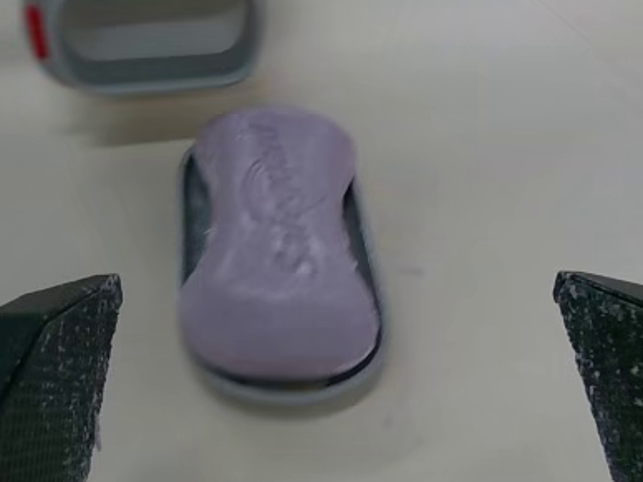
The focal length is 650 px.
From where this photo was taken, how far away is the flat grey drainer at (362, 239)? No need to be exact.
Looks like 7 in.

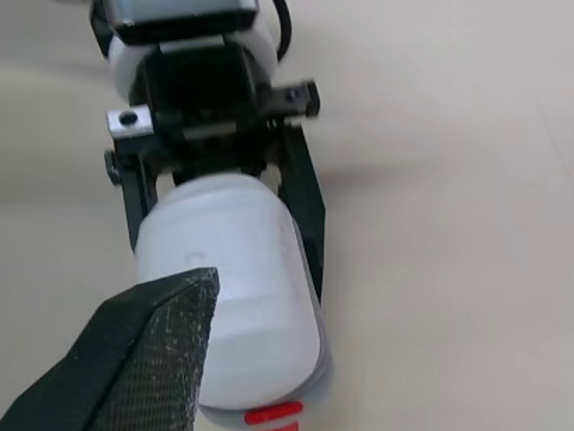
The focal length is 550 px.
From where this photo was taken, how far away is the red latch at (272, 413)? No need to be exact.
Looks like 6 in.

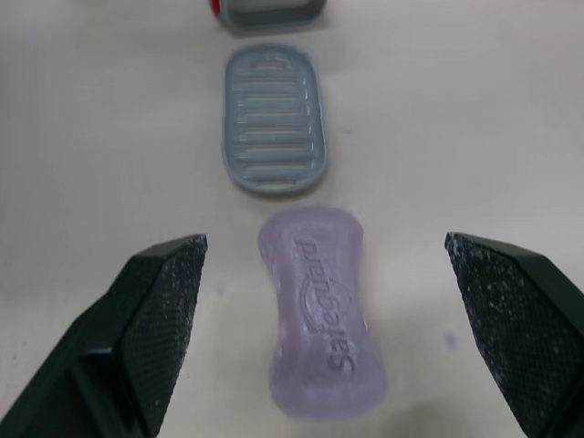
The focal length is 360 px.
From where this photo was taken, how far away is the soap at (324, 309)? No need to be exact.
Looks like 5 in.

